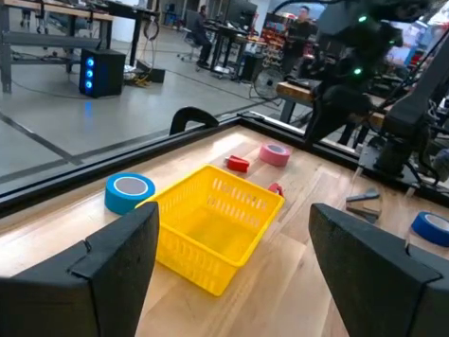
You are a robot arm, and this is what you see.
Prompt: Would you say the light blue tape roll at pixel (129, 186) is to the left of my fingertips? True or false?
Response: True

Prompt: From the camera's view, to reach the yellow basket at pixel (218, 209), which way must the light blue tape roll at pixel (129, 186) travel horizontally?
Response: Right

